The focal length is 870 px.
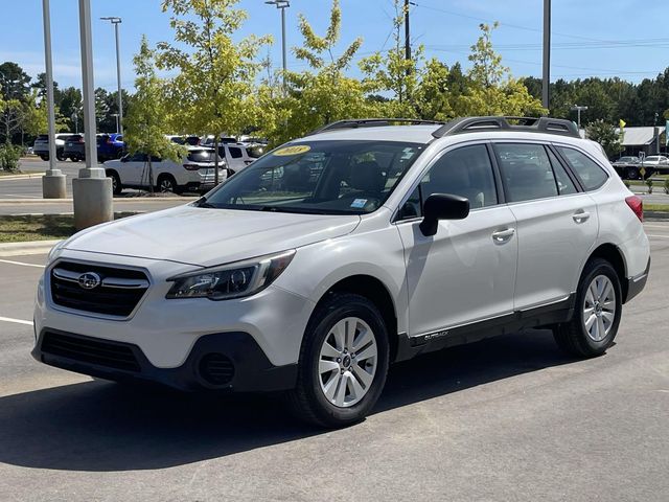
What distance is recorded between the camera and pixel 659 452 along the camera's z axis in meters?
4.80

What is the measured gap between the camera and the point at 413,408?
561 centimetres

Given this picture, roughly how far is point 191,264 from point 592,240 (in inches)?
138

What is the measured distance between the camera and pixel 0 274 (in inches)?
466

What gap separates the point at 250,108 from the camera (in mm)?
20219

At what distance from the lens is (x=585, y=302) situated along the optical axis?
22.4ft

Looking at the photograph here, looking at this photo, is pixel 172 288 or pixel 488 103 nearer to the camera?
pixel 172 288

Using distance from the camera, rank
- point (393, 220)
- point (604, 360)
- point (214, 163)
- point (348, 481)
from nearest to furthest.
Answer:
point (348, 481) < point (393, 220) < point (604, 360) < point (214, 163)

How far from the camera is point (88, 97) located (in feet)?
51.8

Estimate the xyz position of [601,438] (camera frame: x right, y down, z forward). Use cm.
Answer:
(154, 108, 502)

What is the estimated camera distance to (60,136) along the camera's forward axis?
64312mm

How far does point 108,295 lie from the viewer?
15.5ft

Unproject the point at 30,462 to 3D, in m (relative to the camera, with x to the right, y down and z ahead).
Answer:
(-1.58, 1.10, 4.53)

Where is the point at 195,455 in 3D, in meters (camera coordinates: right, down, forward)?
(-0.74, 1.10, 4.67)

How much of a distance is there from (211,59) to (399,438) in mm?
16161

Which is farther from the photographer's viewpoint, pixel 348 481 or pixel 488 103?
pixel 488 103

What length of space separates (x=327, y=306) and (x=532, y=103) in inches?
1080

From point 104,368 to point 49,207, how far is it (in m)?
18.5

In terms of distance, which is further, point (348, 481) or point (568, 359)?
point (568, 359)

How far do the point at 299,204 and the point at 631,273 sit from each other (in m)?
3.17

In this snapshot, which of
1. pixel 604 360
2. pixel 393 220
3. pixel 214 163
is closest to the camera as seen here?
pixel 393 220

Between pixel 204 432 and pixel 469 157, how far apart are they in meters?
2.63

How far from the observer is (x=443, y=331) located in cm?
562
